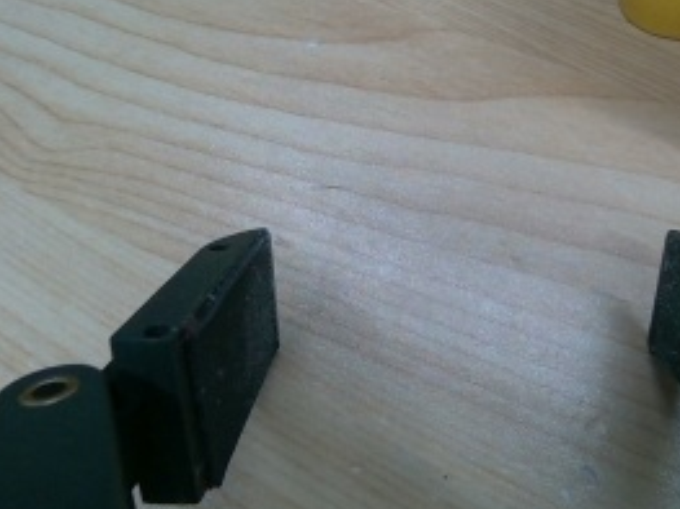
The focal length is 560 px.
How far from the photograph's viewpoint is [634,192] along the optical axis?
0.112 meters

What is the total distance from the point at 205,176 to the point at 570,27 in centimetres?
9.7

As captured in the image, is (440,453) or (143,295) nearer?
(440,453)

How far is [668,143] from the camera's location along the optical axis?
116 mm

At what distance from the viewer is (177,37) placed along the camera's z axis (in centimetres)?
14.9

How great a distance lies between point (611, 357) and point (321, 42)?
10.1 cm

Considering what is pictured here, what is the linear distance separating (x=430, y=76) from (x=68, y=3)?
0.100m

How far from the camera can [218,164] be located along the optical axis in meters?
0.128

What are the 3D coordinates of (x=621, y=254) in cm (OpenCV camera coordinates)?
(5.6, 0.0, 10.6)

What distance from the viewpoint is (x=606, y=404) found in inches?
3.67

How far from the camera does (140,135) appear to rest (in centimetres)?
13.4

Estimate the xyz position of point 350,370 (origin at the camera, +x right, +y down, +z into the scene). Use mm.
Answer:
(2, 21, 102)

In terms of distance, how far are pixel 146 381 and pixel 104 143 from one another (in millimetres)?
85

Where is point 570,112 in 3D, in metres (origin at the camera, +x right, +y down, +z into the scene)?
(0.053, -0.033, 0.123)

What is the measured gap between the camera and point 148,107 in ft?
0.453

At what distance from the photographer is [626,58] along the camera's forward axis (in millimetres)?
129

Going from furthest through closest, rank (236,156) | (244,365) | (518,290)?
(236,156), (518,290), (244,365)

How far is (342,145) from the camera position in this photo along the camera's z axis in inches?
4.96

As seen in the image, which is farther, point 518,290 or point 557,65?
point 557,65

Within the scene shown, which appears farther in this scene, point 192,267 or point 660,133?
point 660,133

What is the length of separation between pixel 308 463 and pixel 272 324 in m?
0.025

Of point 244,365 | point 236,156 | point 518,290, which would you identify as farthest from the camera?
point 236,156

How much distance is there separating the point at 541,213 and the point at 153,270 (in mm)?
79
